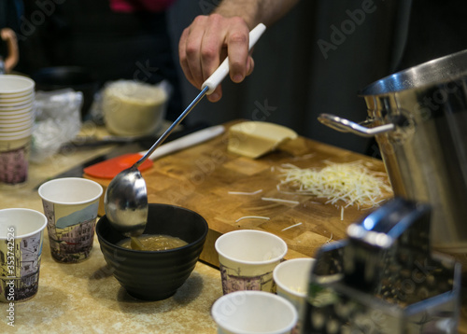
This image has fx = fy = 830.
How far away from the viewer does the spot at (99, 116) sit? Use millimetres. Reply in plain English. Approximately 1470mm.
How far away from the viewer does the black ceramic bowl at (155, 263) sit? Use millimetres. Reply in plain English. Approximately 885mm.
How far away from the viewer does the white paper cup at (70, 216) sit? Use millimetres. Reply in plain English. Approximately 972mm.
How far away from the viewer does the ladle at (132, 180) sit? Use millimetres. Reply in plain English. Approximately 937mm.
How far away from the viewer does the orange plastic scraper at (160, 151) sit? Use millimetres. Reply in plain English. Approximately 1243mm.
